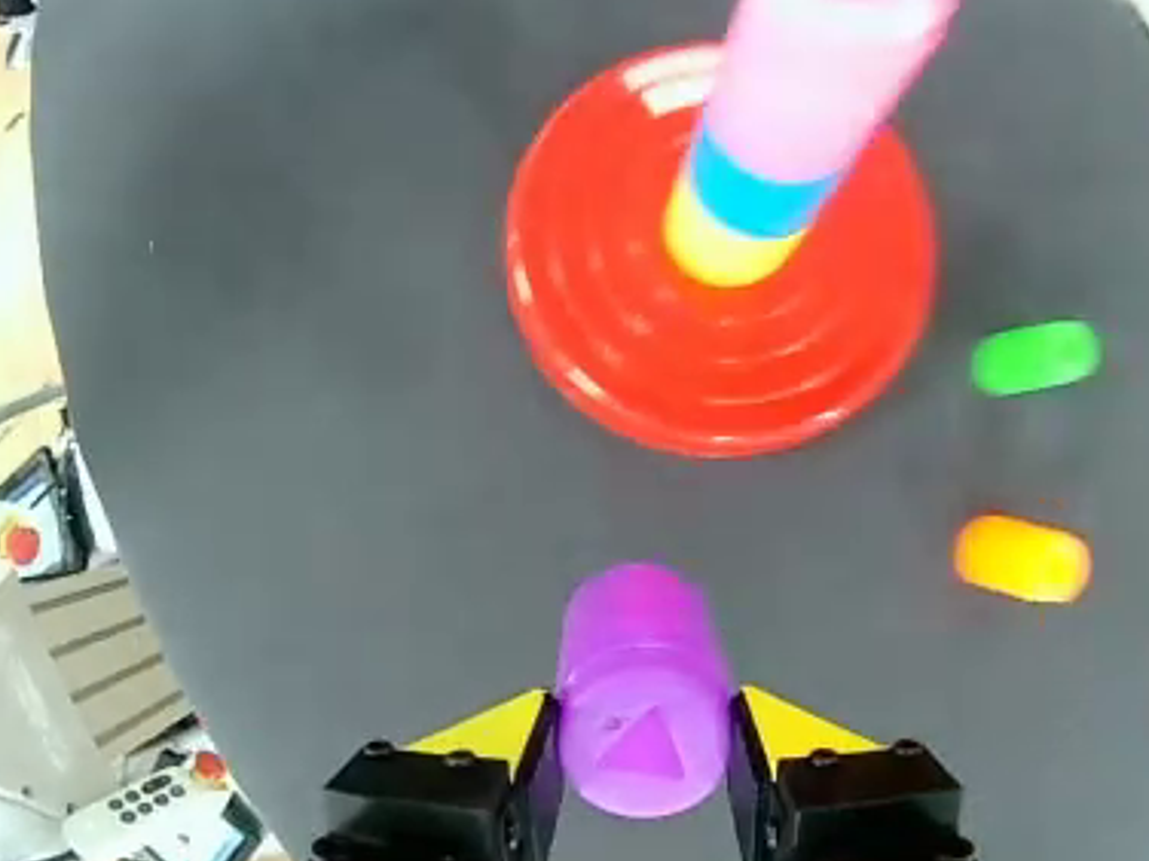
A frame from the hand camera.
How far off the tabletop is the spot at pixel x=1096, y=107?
0.0 centimeters

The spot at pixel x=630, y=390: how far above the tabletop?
2.3 centimeters

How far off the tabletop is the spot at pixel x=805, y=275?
2.2 centimeters

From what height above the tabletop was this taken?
25.7 centimeters

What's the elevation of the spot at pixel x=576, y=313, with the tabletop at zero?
2.3 centimeters

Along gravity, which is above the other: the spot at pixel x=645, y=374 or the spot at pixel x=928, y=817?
the spot at pixel x=928, y=817

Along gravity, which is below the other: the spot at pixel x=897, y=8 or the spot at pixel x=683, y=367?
the spot at pixel x=683, y=367

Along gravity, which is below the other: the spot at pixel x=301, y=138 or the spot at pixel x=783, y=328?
the spot at pixel x=301, y=138

